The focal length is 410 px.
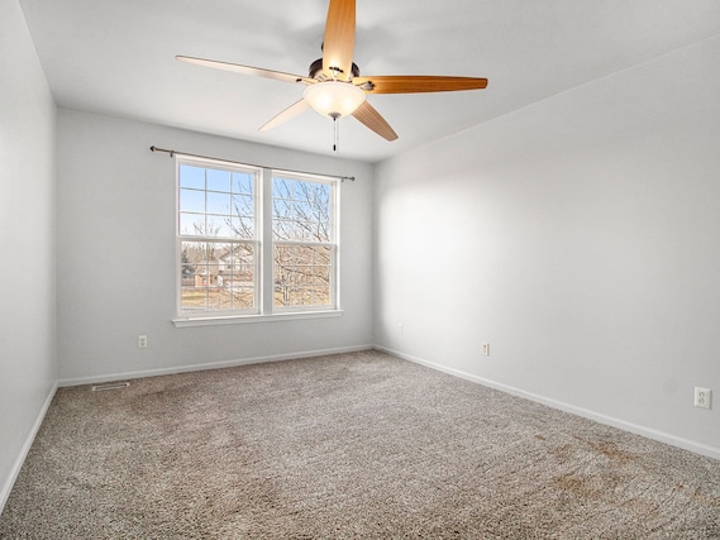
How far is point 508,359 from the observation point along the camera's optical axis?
12.1 ft

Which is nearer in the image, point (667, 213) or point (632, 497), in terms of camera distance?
point (632, 497)

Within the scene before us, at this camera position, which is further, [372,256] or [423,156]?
[372,256]

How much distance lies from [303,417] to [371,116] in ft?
7.15

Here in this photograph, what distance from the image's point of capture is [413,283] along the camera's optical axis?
4783 millimetres

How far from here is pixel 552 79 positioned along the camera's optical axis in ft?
9.90

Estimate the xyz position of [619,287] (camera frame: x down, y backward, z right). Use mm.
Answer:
(125, -2930, 1820)

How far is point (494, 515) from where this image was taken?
184 cm

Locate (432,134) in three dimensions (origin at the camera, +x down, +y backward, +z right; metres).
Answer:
(-1.41, -4.24, 0.74)

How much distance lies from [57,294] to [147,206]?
1.11 m

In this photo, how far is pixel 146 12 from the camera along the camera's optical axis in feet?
7.22

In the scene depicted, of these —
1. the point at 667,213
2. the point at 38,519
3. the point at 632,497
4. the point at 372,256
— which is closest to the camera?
the point at 38,519

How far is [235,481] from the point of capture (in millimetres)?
2079

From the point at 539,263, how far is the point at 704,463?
1.63m

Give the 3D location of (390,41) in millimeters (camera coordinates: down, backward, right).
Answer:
(-1404, -2494, 182)

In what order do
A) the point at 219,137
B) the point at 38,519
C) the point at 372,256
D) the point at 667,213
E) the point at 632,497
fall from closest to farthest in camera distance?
the point at 38,519, the point at 632,497, the point at 667,213, the point at 219,137, the point at 372,256

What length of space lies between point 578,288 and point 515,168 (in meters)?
1.18

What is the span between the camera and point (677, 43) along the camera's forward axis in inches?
101

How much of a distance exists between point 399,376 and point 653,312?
2.22 meters

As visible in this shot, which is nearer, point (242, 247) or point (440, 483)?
point (440, 483)

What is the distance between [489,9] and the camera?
2225mm

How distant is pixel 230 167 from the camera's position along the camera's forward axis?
4.49 metres

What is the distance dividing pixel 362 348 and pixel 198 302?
2.18m
